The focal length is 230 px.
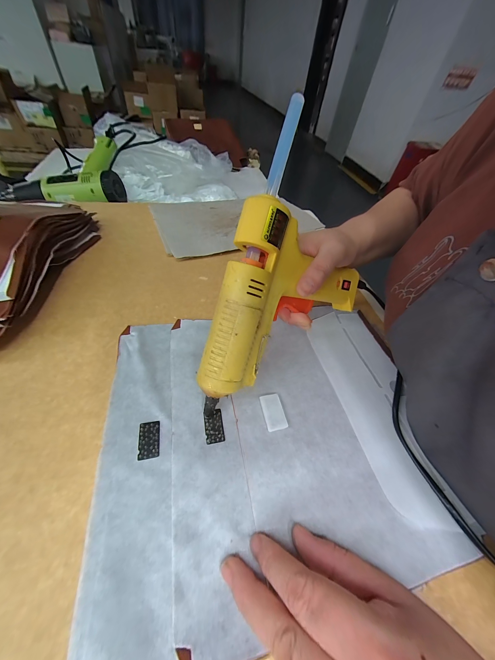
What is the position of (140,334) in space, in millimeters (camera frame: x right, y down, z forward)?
(-120, 5, 255)

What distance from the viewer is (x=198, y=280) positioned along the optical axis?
33.1 cm

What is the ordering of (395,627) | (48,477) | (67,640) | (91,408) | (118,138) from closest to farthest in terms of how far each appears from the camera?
(395,627) → (67,640) → (48,477) → (91,408) → (118,138)

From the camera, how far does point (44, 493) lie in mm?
164

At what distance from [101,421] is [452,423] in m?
0.283

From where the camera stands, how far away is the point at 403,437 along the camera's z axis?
0.213 metres

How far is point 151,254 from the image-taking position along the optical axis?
35.8cm

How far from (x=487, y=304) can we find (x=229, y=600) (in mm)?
255

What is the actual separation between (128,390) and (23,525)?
0.104 metres

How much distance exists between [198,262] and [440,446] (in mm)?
352

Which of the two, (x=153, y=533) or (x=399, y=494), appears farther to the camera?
(x=399, y=494)

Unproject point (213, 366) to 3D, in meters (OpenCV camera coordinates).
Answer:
(-0.027, 0.029, 0.184)

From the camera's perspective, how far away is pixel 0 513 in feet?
0.506

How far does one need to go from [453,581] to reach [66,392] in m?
0.334

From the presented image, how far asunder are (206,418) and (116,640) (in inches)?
4.95

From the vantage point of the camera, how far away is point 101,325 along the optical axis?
10.52 inches

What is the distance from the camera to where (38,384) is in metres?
0.217

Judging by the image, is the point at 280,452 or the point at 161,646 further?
the point at 280,452

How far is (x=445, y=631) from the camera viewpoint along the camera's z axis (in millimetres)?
114

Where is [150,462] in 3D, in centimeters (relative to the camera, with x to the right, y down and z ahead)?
(-7.7, 10.5, 18.0)

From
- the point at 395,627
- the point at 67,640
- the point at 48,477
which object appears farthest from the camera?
the point at 48,477

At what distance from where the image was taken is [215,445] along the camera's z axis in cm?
19.3

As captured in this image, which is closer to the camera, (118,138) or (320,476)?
(320,476)
